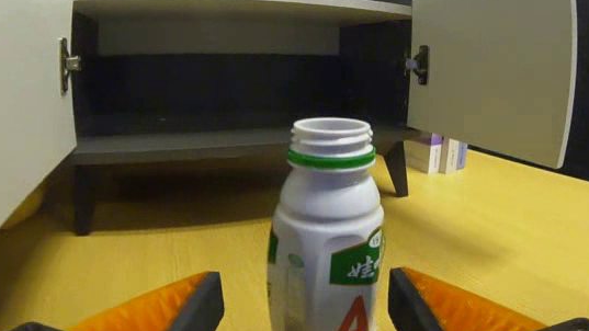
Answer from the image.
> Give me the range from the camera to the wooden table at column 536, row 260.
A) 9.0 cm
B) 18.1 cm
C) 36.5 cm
C
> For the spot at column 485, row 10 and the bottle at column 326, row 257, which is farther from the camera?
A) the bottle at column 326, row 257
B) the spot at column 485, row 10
B
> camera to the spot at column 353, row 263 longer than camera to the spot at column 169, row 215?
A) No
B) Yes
A
